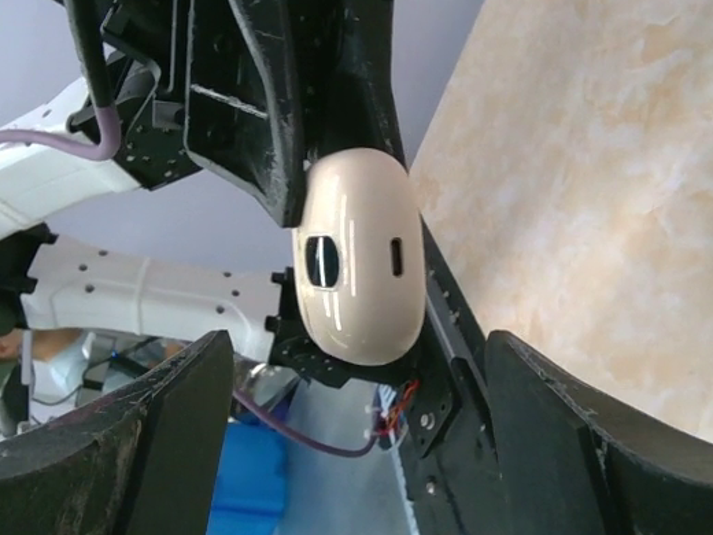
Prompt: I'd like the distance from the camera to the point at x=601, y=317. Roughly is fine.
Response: ~35 cm

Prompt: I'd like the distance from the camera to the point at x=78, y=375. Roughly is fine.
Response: ~69 cm

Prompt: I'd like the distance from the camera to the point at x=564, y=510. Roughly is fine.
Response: ~9 cm

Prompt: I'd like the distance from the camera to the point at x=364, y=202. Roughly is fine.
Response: ~13 cm

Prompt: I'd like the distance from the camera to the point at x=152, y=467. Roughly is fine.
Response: ~9 cm

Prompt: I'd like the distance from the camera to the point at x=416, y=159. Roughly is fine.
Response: ~73 cm

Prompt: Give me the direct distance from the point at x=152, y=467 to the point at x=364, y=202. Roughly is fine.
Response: ~7 cm

